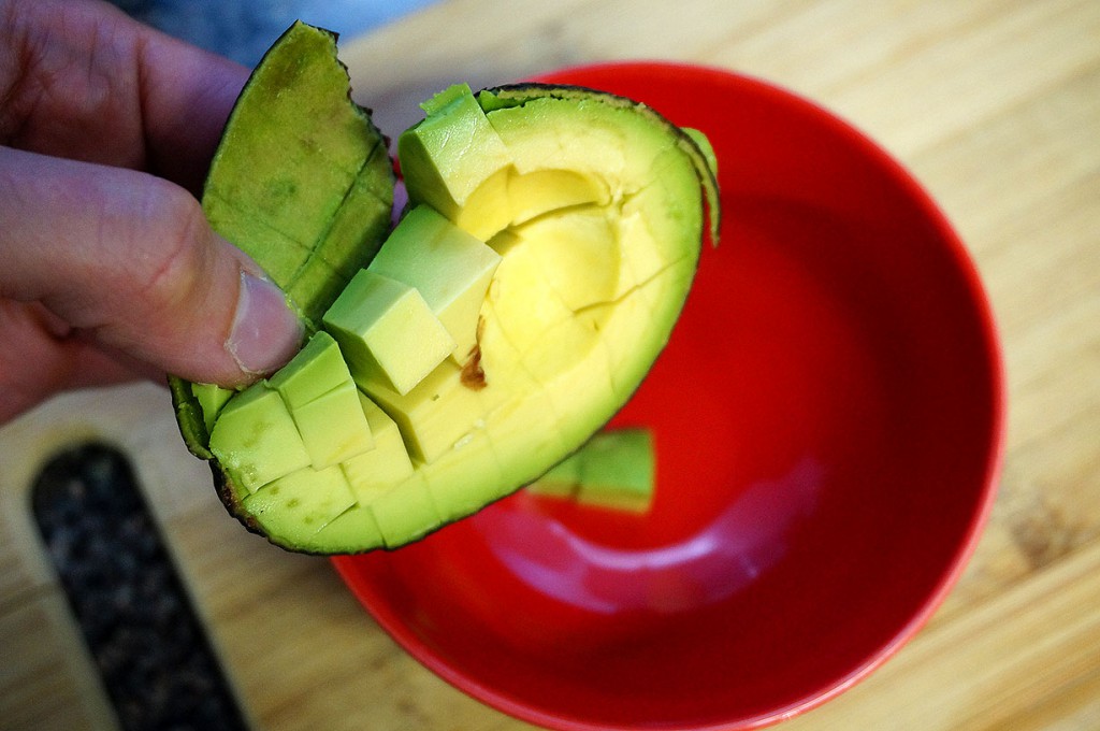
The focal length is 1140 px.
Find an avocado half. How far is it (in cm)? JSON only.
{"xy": [438, 291], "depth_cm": 17.6}
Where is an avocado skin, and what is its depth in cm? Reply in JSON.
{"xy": [266, 253], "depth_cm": 18.2}
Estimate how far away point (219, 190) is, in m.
0.176
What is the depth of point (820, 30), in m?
0.248
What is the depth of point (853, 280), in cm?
23.9
